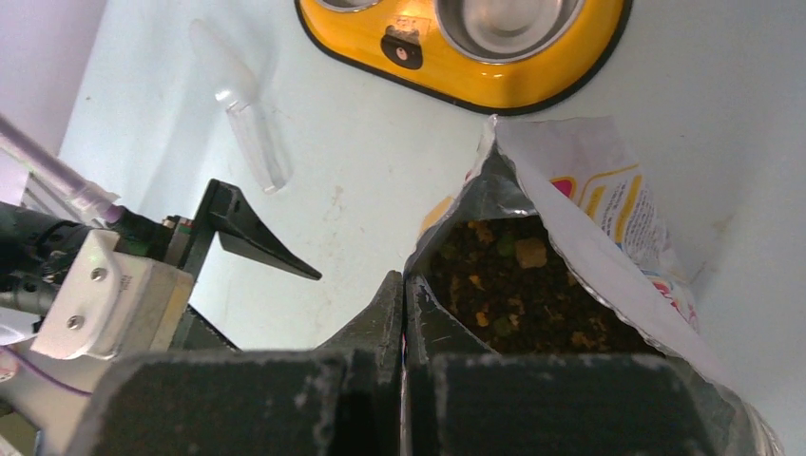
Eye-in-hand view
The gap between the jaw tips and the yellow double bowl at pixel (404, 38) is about 332 mm.
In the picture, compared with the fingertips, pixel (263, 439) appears lower.
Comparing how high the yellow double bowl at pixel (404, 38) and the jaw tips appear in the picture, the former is higher.
